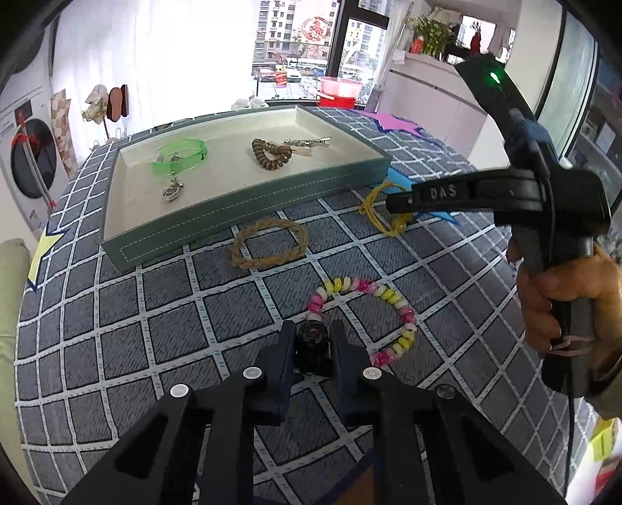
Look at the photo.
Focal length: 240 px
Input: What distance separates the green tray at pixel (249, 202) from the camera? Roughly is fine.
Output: Looks like 0.18 meters.
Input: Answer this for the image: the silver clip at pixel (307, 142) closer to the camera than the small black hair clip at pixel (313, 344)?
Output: No.
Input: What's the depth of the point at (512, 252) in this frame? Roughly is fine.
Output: Its depth is about 0.11 meters.
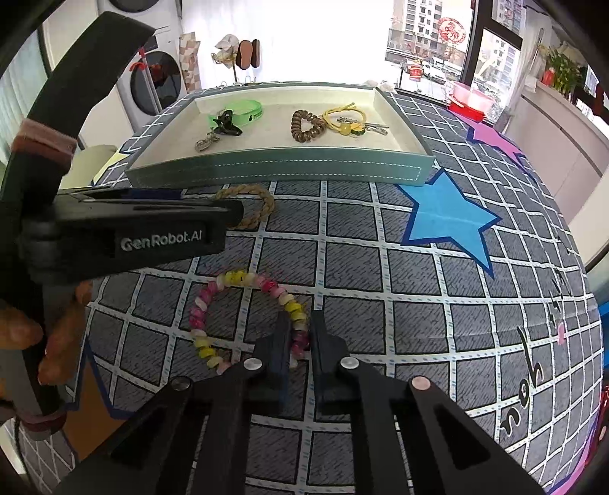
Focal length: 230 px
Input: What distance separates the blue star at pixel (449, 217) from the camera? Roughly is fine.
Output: Looks like 0.17 meters.
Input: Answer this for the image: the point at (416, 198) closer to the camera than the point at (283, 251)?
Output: No.
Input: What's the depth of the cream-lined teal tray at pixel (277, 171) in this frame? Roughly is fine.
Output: Its depth is about 0.18 meters.
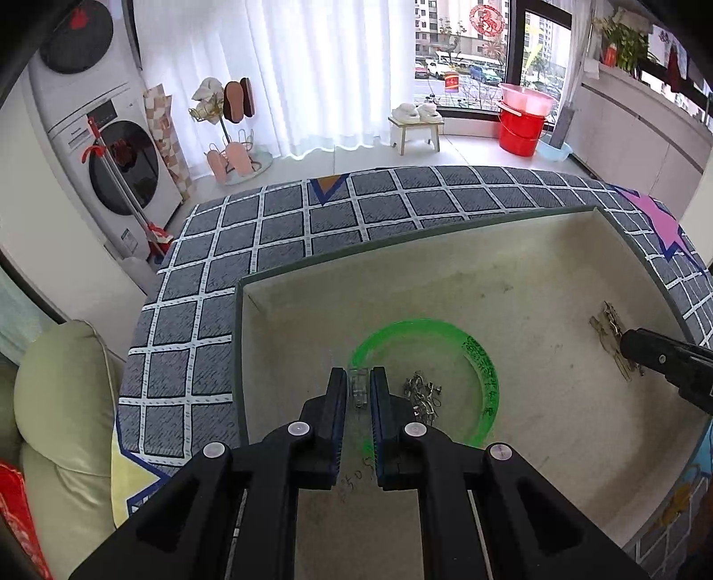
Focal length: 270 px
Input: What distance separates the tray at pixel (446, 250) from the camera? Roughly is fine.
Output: Looks like 0.16 meters.
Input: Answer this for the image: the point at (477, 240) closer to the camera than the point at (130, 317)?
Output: Yes.
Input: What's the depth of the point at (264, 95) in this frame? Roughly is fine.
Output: Its depth is about 1.14 meters.
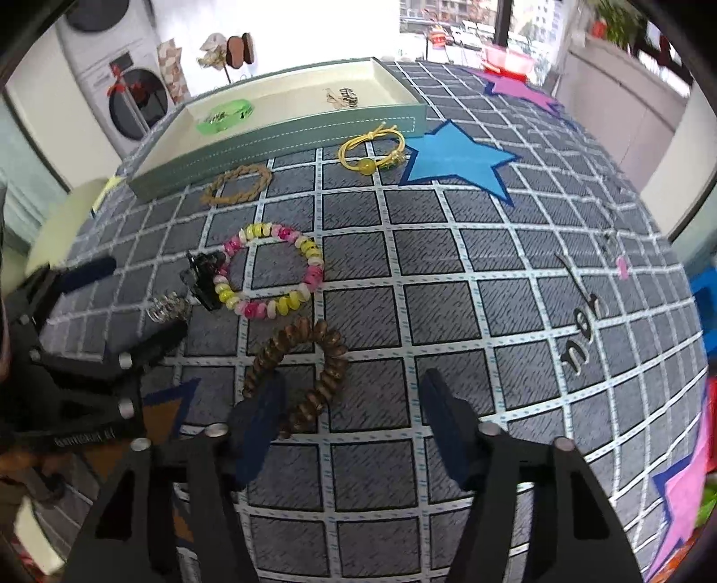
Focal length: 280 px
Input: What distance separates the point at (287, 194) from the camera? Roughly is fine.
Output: Looks like 0.19 meters.
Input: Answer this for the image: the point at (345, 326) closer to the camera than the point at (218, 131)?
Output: Yes.
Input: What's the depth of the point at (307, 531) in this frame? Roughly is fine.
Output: Its depth is about 0.10 meters.
